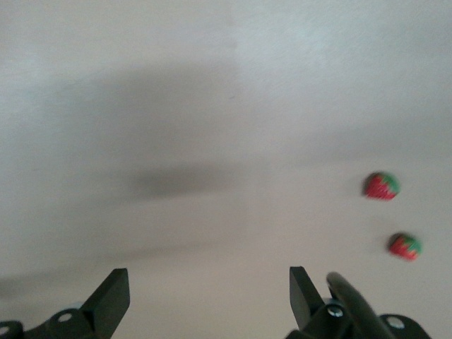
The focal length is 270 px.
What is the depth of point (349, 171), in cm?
33.7
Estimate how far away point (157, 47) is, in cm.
28.1
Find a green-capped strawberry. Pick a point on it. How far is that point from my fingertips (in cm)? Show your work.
Where the fingertips would meet: pixel (209, 270), depth: about 16.4 cm
Green-capped strawberry: pixel (382, 185), depth: about 32.5 cm
Forward = object depth - fingertip depth = 32.5 - 16.4 = 16.1 cm
Right of the fingertips: about 19.6 cm
Down from the fingertips: about -4.2 cm
Straight-line distance = sqrt(forward^2 + right^2 + down^2) = sqrt(16.1^2 + 19.6^2 + (-4.2)^2) = 25.7 cm
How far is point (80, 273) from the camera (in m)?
0.38
